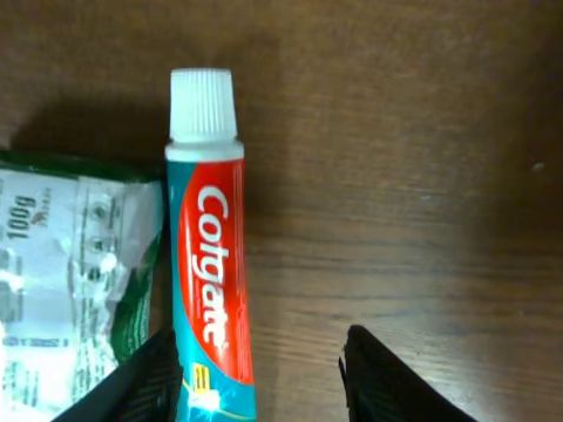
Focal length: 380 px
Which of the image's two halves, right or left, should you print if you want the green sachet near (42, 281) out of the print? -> Right.
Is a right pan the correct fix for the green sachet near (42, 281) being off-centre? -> No.
